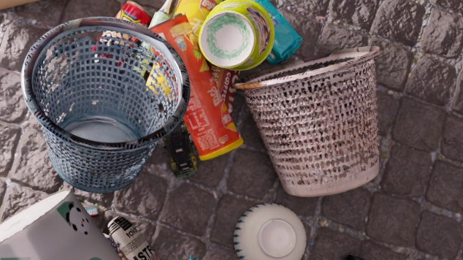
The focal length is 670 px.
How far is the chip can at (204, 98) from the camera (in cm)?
100.4
